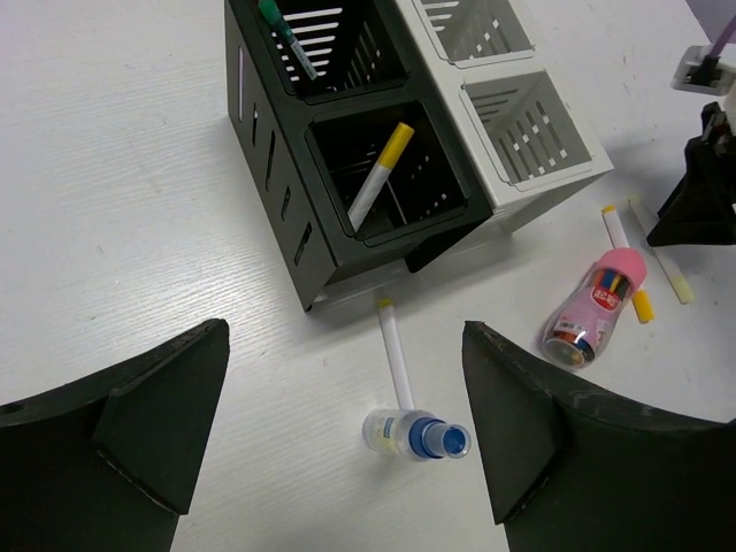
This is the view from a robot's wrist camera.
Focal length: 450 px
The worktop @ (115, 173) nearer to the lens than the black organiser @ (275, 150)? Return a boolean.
False

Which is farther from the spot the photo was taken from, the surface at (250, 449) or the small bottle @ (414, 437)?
The surface at (250, 449)

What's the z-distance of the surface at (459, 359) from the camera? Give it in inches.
About 15.2in

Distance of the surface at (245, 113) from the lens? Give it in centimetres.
About 32.9cm

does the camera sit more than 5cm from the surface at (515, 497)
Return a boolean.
True

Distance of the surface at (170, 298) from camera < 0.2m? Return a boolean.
False

